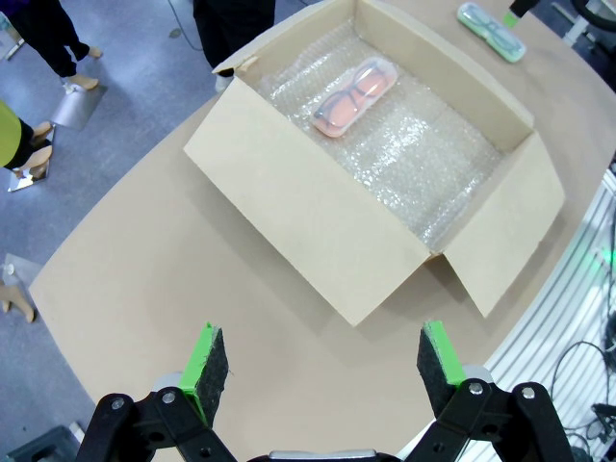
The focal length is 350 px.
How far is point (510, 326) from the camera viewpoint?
45.0cm

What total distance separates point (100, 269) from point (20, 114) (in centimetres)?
211.6

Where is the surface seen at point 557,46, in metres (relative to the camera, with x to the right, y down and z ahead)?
(0.585, -0.444, 0.576)

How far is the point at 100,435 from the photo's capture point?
72mm

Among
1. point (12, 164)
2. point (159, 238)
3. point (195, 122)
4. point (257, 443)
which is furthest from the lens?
point (12, 164)

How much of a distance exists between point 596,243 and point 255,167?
769 millimetres

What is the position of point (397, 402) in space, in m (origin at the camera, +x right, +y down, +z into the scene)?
(0.123, 0.229, 0.433)

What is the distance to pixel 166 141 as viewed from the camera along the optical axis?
20.74 inches

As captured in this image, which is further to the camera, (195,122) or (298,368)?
(195,122)

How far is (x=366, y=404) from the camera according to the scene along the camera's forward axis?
434 millimetres

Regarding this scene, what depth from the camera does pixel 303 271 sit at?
417 mm

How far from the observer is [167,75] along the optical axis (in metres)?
1.63

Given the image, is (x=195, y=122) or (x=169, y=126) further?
(x=169, y=126)

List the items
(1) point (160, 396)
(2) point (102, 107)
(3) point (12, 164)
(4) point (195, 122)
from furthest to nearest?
(2) point (102, 107) > (3) point (12, 164) > (4) point (195, 122) > (1) point (160, 396)

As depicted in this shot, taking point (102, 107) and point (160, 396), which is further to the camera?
point (102, 107)

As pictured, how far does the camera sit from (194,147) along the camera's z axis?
458mm

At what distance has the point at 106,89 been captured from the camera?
162.5 cm

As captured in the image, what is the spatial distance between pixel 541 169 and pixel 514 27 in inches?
17.18

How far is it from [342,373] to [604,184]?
80.3cm

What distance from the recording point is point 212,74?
5.306 ft

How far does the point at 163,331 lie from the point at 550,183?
23.61 inches

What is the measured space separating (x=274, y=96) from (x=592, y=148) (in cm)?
62.2

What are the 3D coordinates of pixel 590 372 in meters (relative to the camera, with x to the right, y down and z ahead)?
(0.637, 0.308, 0.555)
